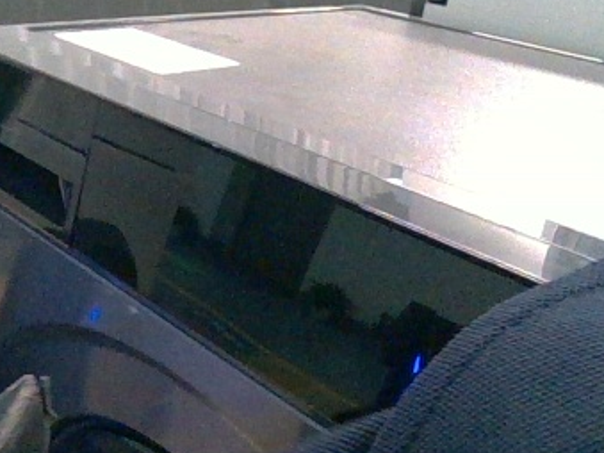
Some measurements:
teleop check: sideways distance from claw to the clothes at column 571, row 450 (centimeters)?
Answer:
For the clothes at column 571, row 450: 2.5 cm to the right.
